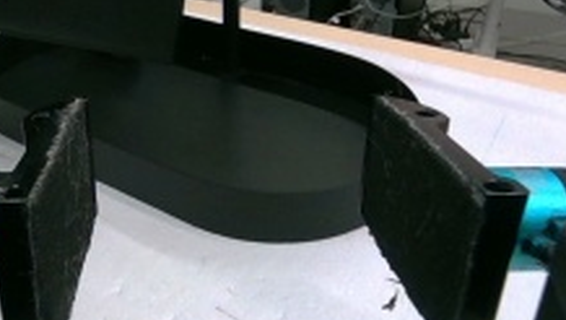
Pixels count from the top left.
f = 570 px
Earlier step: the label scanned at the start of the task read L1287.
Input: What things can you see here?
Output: Gripper jaws, a black tray-like object, a white surface, a teal part, cables
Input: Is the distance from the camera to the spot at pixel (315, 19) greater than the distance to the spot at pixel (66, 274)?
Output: Yes
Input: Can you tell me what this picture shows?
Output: Two dark gripper jaws are spread apart in front of a black, round-ended, tray-like object on a white surface, with some cables in the background.
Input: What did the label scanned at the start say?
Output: The label read L1287.
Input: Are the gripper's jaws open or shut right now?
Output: Open
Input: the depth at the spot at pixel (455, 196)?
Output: 85 mm
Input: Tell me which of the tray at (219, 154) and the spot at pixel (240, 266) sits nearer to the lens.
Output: The spot at pixel (240, 266)
